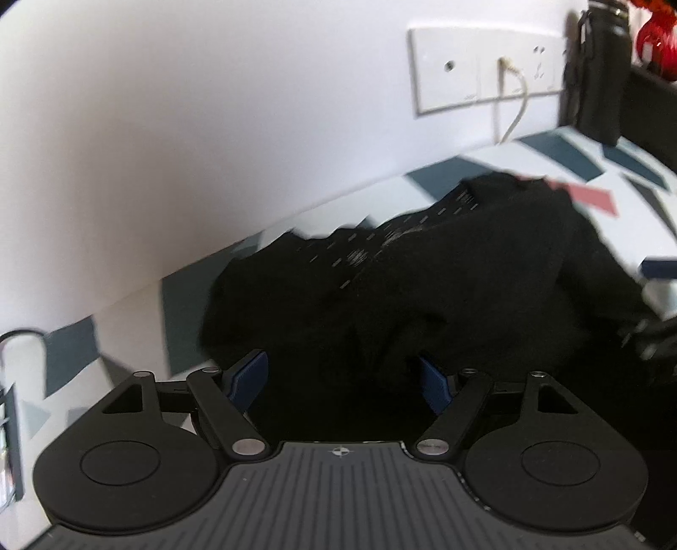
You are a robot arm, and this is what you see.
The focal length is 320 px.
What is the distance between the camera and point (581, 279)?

Point (581, 279) sits about 6.3 in away.

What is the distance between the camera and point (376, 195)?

Point (376, 195) sits about 11.9 in away.

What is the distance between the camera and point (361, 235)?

Point (361, 235) sits about 10.0 in away.

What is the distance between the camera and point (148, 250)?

Point (148, 250) sits about 10.2 in away.

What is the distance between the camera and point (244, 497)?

Point (244, 497) sits about 1.8 in away.

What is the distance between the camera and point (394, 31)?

Point (394, 31) sits about 8.6 in away.

